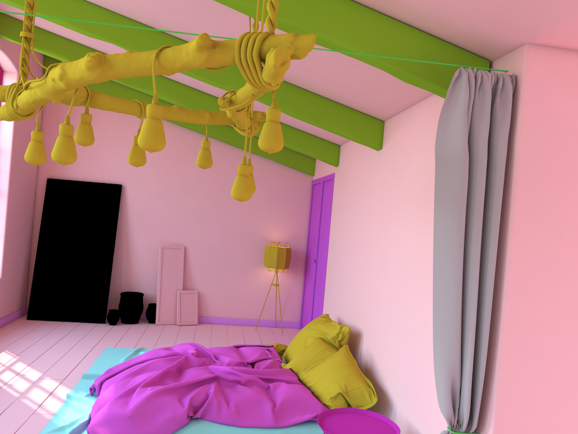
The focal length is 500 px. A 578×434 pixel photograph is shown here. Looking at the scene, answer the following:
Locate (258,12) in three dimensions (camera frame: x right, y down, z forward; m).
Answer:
(-0.12, -0.83, 1.98)

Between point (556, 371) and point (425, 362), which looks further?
point (425, 362)

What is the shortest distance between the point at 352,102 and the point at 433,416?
2.85 m

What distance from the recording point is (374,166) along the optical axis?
522 cm

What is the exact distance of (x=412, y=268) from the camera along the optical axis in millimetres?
3993

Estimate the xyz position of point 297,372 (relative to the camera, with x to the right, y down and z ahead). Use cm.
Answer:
(8, 146, 490)

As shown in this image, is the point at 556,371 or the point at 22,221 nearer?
the point at 556,371

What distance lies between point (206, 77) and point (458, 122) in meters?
2.78

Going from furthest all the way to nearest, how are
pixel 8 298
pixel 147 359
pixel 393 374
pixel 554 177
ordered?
pixel 8 298 → pixel 147 359 → pixel 393 374 → pixel 554 177

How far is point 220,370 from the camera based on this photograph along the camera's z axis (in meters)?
4.66

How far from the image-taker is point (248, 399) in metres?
4.15

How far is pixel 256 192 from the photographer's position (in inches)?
336

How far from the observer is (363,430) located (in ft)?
11.7

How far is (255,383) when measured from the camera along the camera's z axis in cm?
439

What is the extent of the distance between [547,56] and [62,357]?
5.79 m

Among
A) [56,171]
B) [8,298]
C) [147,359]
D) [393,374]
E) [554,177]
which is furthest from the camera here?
[56,171]

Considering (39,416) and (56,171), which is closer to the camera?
(39,416)

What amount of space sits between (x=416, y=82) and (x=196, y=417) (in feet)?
9.94

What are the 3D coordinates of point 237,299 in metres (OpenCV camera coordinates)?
(-0.87, 1.31, 8.54)

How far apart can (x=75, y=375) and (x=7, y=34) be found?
13.9ft

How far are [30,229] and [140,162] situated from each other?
6.14 metres

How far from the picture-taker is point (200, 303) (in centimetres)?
845

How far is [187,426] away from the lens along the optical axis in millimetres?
3940
